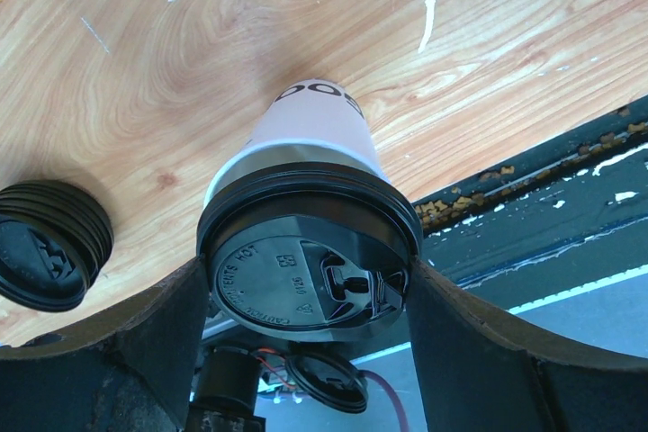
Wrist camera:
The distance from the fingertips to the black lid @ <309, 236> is 2.6 centimeters.
